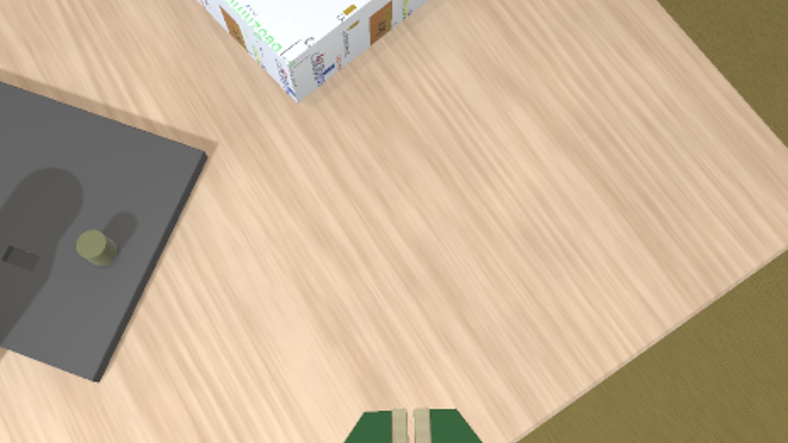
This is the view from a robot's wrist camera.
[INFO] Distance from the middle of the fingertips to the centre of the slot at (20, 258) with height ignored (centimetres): 19 cm
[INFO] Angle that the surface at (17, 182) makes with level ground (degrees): 0°
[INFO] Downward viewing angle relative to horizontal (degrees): 72°
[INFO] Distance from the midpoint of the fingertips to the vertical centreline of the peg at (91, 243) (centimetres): 16 cm
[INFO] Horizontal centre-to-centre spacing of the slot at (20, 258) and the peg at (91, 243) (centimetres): 4 cm
